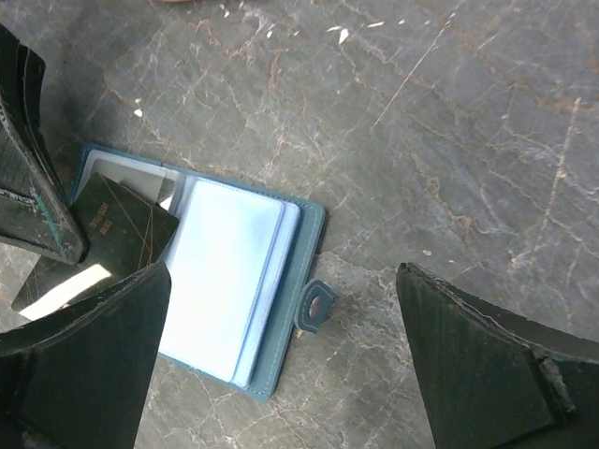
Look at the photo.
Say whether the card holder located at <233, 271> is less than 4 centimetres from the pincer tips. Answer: no
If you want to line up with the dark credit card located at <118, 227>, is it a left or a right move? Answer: left
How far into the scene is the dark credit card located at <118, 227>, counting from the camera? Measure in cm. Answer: approximately 21.6 centimetres
